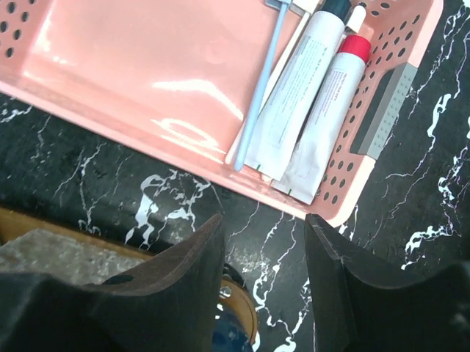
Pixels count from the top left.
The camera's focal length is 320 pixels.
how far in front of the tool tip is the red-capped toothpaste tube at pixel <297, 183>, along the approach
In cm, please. 10.4
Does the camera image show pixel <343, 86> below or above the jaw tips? above
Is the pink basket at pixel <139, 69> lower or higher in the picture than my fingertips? higher
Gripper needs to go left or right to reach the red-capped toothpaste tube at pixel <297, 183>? right
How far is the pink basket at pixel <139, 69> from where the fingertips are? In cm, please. 20.3
